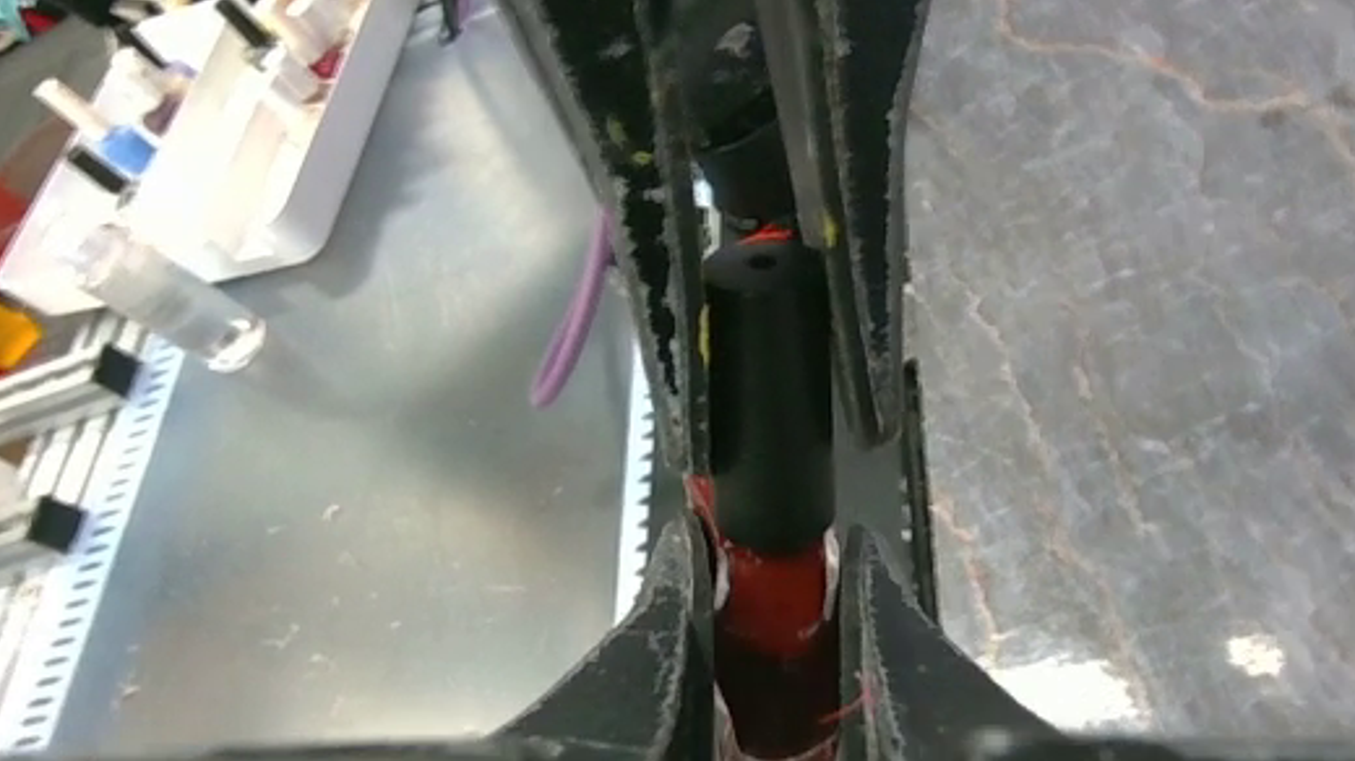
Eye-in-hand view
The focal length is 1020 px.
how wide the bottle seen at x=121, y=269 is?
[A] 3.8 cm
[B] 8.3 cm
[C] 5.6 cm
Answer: A
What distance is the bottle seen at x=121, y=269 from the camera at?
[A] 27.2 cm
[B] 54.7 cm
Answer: B
